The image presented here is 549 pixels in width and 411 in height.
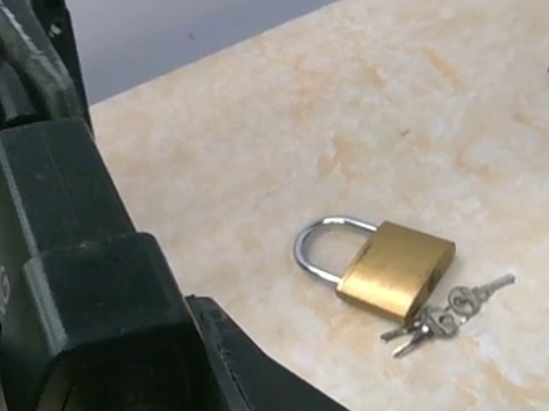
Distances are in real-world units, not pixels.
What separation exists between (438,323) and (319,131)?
0.210m

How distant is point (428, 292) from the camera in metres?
0.477

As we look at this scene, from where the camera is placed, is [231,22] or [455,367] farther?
[231,22]

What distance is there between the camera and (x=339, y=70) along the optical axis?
0.659m

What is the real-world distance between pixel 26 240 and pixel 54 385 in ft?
0.080

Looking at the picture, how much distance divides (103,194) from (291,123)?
51.9 cm

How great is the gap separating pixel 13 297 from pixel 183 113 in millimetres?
576

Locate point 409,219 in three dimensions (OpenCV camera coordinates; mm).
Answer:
(92, 10, 529)

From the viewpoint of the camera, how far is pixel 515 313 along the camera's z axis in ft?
1.515

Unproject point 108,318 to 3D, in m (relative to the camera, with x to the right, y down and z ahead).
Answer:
(-0.023, 0.016, 0.095)

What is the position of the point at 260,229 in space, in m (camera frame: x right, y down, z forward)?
(-0.013, 0.018, 0.552)

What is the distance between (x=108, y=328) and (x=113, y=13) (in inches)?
26.59

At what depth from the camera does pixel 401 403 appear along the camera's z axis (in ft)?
1.434

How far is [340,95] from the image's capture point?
63.5 centimetres

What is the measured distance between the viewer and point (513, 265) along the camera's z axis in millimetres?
486

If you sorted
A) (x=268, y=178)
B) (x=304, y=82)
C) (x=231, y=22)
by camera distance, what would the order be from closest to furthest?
1. (x=268, y=178)
2. (x=304, y=82)
3. (x=231, y=22)

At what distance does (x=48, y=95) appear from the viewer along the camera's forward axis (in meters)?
0.139

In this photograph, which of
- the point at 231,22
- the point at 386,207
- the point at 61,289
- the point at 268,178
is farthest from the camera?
the point at 231,22

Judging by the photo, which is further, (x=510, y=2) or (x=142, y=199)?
(x=510, y=2)

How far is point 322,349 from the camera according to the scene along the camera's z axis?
1.541 feet

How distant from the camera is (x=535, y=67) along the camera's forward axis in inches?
23.85

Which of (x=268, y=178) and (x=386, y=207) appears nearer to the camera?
(x=386, y=207)

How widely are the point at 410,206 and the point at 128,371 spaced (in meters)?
0.455
